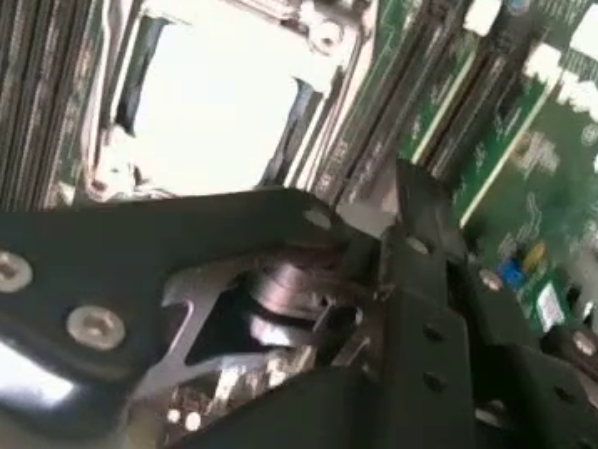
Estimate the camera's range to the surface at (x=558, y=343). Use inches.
4.5 inches

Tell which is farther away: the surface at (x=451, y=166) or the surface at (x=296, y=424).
The surface at (x=451, y=166)

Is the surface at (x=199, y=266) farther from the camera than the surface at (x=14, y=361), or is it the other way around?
The surface at (x=199, y=266)

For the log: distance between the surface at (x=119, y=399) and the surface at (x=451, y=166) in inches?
6.4 inches

